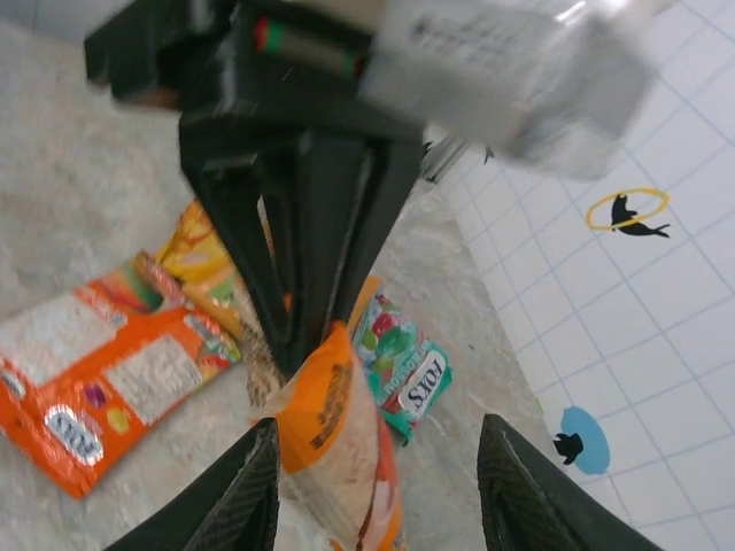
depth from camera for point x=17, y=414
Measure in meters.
roughly 0.293 m
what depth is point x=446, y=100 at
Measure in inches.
roughly 3.4 in
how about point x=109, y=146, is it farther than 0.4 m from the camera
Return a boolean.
true
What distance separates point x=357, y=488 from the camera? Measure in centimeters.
roughly 11.7 cm
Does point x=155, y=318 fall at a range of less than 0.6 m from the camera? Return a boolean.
true
